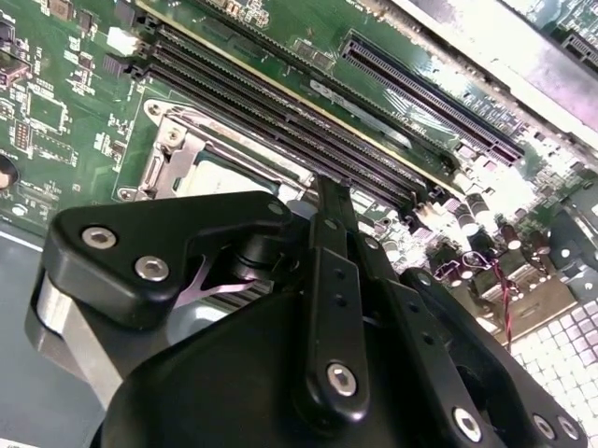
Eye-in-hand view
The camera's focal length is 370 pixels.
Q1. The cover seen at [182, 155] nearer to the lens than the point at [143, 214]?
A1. No

